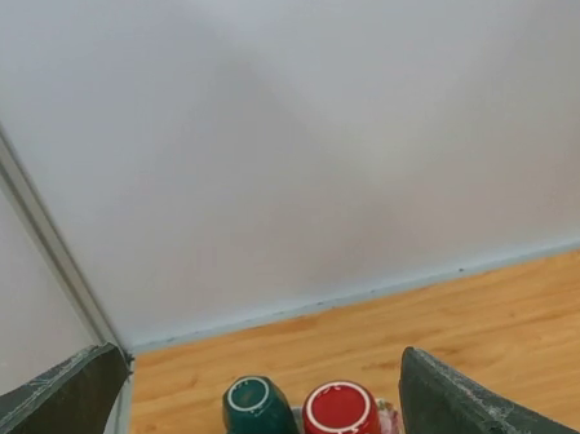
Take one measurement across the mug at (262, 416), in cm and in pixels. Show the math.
True span ≈ 9.9 cm
Edge pixels: (222, 400), (299, 432)
Apparent span = √((299 − 222)² + (432 − 400)²) = 83 px
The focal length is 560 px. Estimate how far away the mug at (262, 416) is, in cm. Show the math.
Distance from the camera = focal length × true span ÷ apparent span = 560 × 9.9 ÷ 83 = 66.8 cm
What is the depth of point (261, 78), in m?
0.67
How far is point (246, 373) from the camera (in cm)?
80.6
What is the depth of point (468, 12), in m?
0.64
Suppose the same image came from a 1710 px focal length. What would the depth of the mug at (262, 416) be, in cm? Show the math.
Distance from the camera = focal length × true span ÷ apparent span = 1710 × 9.9 ÷ 83 = 204.0 cm
